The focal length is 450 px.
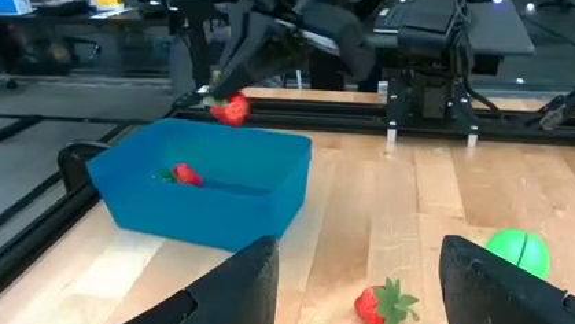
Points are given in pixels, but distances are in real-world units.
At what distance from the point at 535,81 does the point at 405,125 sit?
9.759ft

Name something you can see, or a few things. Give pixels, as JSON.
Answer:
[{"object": "red strawberry", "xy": [184, 175]}]

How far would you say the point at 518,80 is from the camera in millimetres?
3051

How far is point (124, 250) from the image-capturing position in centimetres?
40.9

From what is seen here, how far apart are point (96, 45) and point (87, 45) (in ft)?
0.256

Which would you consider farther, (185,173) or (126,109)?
(126,109)

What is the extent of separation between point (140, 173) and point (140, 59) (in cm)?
338.7

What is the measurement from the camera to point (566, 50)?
10.510 feet

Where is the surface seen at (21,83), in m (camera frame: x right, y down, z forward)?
(-2.046, -0.605, 3.603)

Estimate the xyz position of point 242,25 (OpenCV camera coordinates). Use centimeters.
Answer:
(-3.7, -11.4, 38.1)

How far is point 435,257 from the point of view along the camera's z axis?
379 millimetres

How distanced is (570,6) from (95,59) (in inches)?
142.97

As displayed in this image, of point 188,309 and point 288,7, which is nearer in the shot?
point 188,309

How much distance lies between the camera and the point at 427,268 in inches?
14.44

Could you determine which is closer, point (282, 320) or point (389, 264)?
point (282, 320)

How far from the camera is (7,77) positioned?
3.546 meters

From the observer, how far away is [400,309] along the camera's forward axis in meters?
0.301

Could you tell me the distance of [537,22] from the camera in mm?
3199
